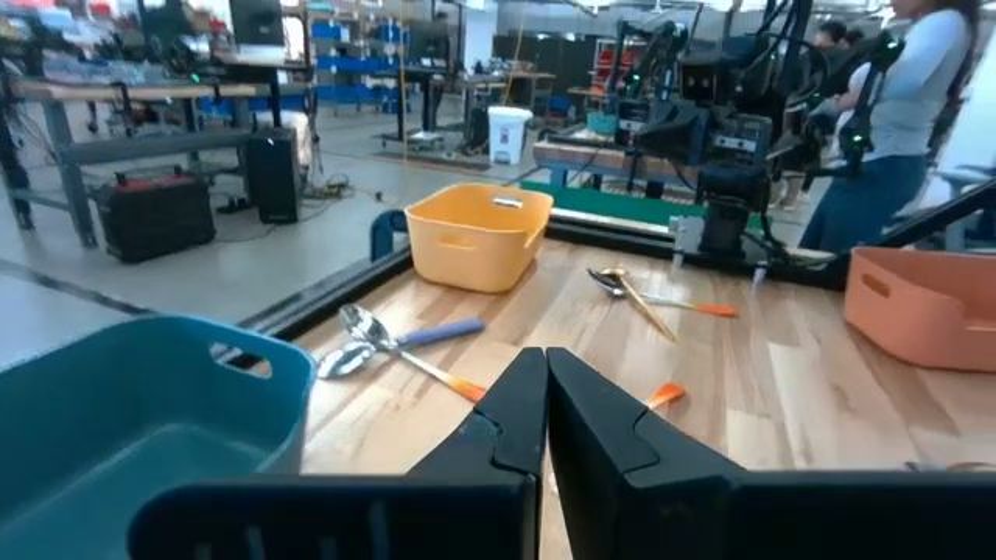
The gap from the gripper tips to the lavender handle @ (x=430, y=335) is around 36.1 centimeters.
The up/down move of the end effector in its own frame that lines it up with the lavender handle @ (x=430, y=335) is 14.6 centimeters down.
